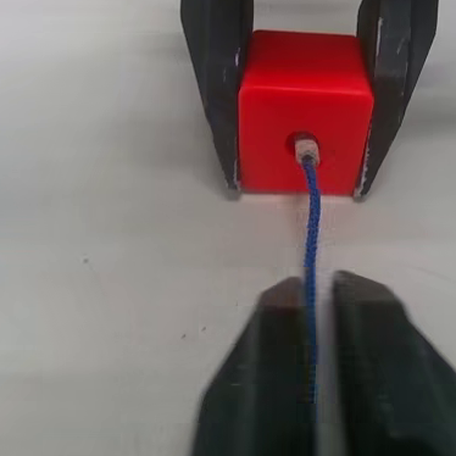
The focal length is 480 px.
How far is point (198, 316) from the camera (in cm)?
10.1
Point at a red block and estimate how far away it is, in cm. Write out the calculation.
Location: (305, 85)
Endpoints: (239, 110), (371, 114)
Size in pixels = √((371 − 239)² + (114 − 110)²) = 132 px
Real size ≈ 2.9 cm
Depth = focal length × real size ÷ size in pixels = 480 × 2.9 ÷ 132 = 10.5 cm
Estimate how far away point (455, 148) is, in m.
0.133
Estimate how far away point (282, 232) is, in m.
0.115
